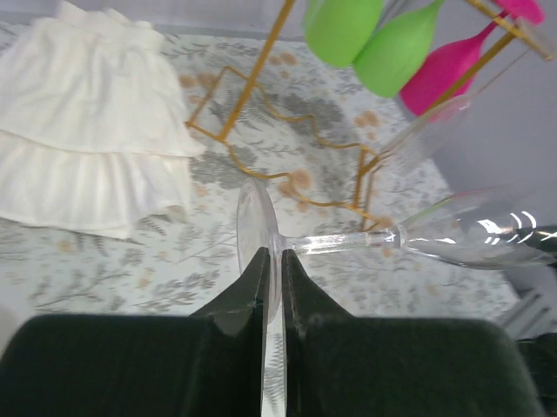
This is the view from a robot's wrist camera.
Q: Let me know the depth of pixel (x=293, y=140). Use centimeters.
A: Approximately 61.6 cm
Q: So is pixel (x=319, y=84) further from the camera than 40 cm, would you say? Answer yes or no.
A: Yes
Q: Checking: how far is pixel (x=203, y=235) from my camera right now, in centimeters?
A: Approximately 46.1 cm
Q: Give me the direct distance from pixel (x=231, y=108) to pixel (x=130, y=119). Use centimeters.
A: Approximately 19.8 cm
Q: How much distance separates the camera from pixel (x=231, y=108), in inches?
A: Approximately 23.1 in
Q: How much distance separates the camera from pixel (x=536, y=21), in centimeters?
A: Approximately 38.1 cm
